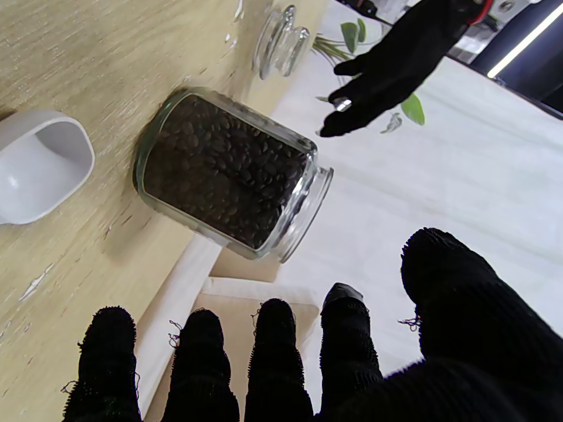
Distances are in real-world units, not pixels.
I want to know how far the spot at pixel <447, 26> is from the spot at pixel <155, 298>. 22.1 in.
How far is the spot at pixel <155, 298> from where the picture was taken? 22.0 in.
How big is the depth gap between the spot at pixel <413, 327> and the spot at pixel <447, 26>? 12.1 in.
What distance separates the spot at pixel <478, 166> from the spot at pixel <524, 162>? 6.6 in.
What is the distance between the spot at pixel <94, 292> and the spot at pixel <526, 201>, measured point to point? 39.2 in.
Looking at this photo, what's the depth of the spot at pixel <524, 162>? 37.2 in.
